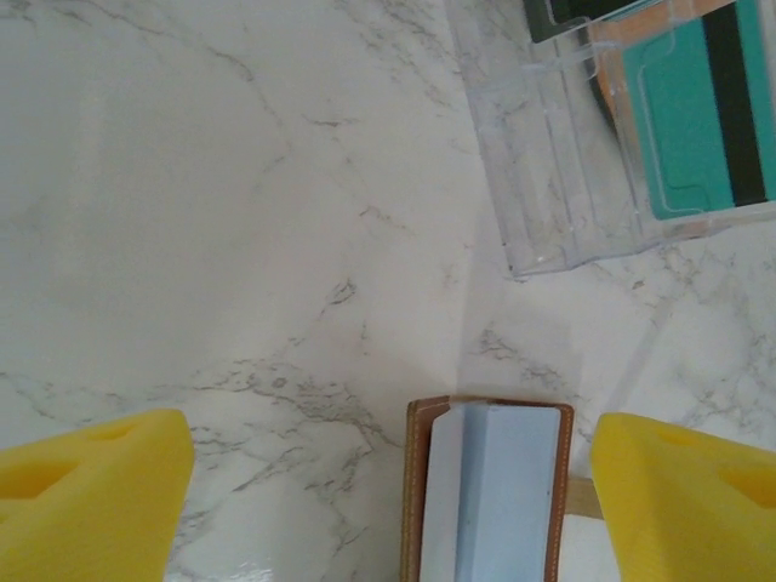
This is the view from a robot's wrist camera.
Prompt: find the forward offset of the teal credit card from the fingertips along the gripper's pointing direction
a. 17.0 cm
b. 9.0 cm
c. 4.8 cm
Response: a

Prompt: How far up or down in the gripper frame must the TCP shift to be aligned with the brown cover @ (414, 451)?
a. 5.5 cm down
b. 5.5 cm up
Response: a

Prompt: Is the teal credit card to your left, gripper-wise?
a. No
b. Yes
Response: a

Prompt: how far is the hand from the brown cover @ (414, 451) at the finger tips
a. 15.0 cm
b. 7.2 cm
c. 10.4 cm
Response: b

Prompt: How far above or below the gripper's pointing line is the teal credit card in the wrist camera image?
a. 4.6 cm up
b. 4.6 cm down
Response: a

